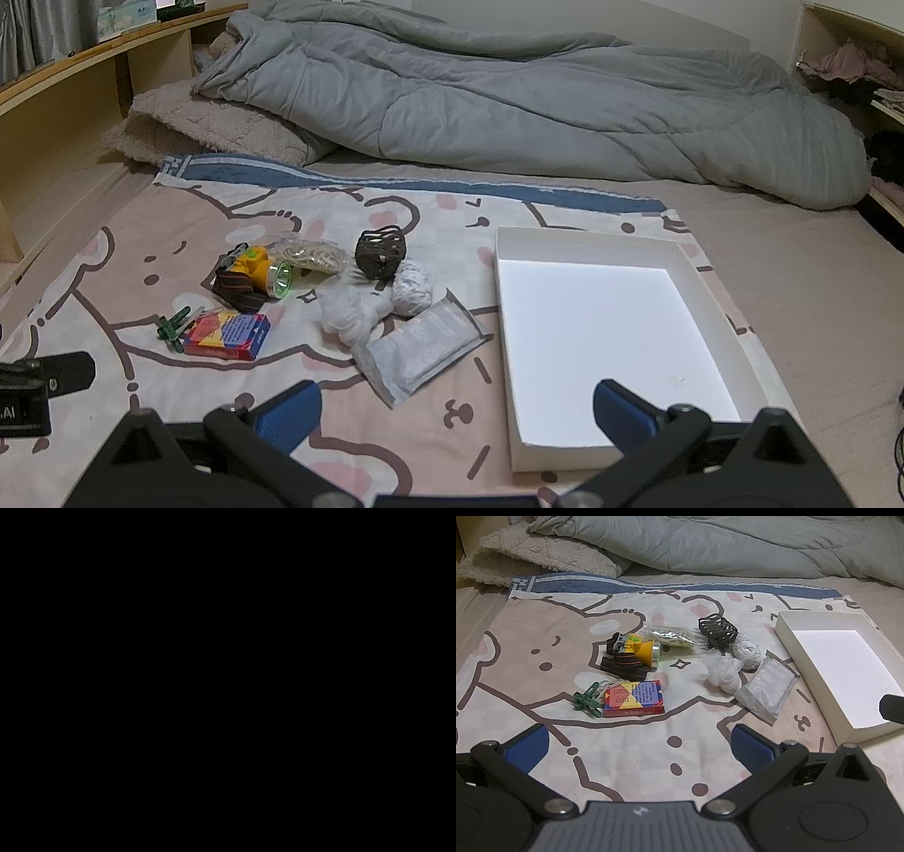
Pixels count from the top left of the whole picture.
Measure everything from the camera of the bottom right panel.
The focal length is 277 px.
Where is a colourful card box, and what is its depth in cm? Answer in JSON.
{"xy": [633, 698], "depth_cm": 41.8}
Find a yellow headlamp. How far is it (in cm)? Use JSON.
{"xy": [640, 651], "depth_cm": 48.1}
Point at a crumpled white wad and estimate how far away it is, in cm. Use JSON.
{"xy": [724, 672], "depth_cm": 41.0}
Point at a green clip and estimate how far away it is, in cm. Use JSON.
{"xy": [586, 701], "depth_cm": 40.6}
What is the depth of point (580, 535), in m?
0.687
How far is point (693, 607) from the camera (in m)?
0.617
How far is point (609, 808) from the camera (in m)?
0.061
